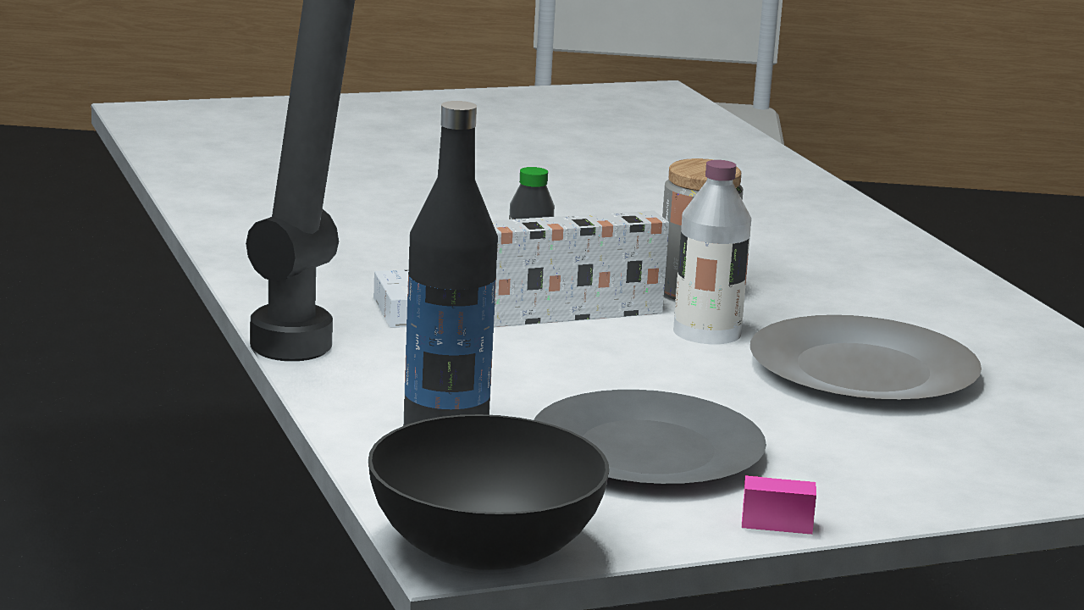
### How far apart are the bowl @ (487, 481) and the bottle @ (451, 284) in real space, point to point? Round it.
0.2 m

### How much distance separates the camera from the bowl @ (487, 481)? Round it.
1.8 m

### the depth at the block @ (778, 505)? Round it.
1.8 m

